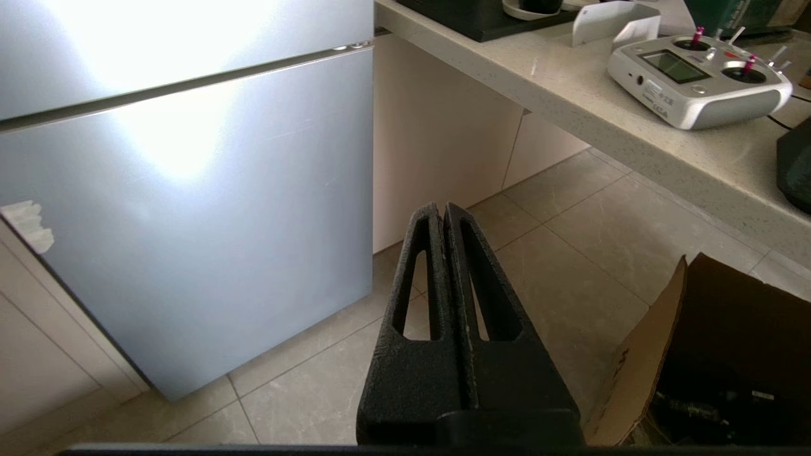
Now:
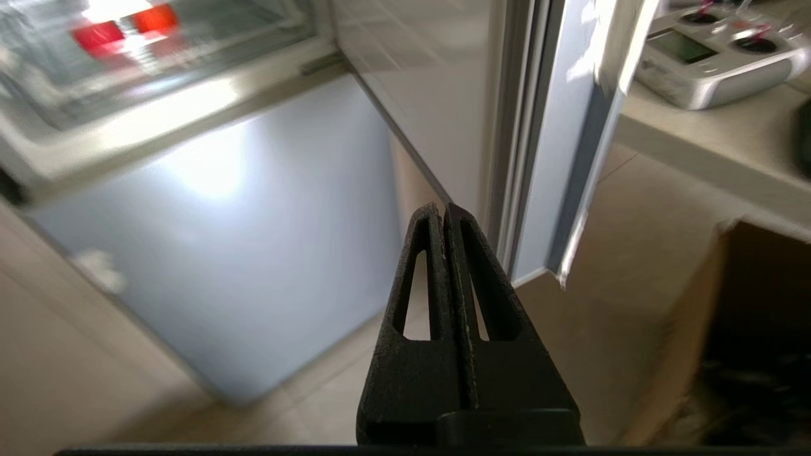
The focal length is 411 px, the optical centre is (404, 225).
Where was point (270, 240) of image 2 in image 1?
[229, 220]
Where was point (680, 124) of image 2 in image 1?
[668, 141]
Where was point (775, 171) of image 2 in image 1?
[757, 196]
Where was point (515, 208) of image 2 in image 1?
moved
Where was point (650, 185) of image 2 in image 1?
[617, 216]
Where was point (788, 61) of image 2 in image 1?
[776, 92]
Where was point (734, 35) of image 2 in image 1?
[725, 63]
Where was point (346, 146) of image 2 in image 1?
[323, 131]
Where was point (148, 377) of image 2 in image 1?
[71, 357]
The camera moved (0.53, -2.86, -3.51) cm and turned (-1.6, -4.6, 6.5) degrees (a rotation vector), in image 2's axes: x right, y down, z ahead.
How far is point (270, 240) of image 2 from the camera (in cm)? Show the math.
Match in image 1: (229, 220)
Lens distortion: small
With the camera's turn undone = (229, 220) rotated by (1.6, 4.6, -6.5) degrees = (267, 226)
Parallax in y = 226 - 240 = -14 px
Pixels from centre = 226 - 225 = 1 px
Depth = (focal length · move down - pixels from centre · move ahead) / parallax = (411 · (-2.86) - 1 · (-3.51)) / (-14) = (-1175.46 - (-3.51)) / (-14) = -1171.95 / (-14) = 83.7 cm
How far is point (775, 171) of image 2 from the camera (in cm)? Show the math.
Match in image 1: (757, 196)
Lens distortion: too large to triangulate
Depth ≈ 40.8 cm
